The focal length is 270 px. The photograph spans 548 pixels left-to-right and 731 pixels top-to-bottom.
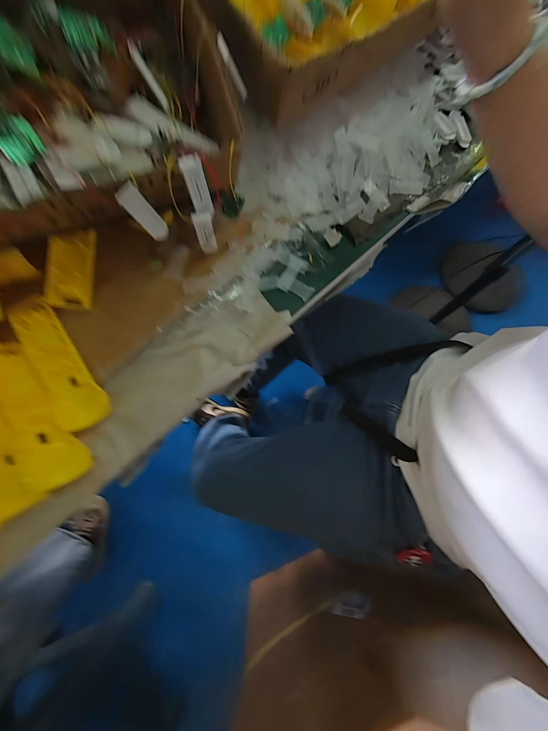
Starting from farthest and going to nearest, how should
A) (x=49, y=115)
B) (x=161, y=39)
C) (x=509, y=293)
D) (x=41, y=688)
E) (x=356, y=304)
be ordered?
(x=509, y=293), (x=41, y=688), (x=356, y=304), (x=161, y=39), (x=49, y=115)

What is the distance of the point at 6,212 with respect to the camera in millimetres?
238

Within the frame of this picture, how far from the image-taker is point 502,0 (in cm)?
19.5

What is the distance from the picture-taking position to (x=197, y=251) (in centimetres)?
34.3

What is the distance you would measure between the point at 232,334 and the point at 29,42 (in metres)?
0.34

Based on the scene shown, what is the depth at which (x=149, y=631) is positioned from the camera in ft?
2.77

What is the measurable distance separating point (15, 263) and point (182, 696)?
1.17 m

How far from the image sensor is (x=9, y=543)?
0.27 meters

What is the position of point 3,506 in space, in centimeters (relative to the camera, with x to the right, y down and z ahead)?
(-27.0, 14.0, 26.6)

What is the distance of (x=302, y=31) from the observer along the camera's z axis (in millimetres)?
295

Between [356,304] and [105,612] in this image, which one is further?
[105,612]

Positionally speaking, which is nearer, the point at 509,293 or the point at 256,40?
the point at 256,40

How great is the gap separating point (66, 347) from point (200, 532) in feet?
3.52

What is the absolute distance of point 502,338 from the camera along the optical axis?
0.38 meters

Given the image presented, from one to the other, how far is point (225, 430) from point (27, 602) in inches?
23.26

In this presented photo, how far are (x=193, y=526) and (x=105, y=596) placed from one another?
33.6 centimetres

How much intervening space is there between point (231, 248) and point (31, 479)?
1.111ft

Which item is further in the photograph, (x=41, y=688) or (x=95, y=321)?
(x=41, y=688)

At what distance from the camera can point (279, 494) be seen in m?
0.45

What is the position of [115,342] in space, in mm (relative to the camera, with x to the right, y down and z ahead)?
(-190, -28, 320)

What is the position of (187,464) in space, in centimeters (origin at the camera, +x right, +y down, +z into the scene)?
(-38.3, 44.0, 118.5)

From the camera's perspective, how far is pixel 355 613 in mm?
525

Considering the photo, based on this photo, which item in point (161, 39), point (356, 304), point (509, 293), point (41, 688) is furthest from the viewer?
point (509, 293)
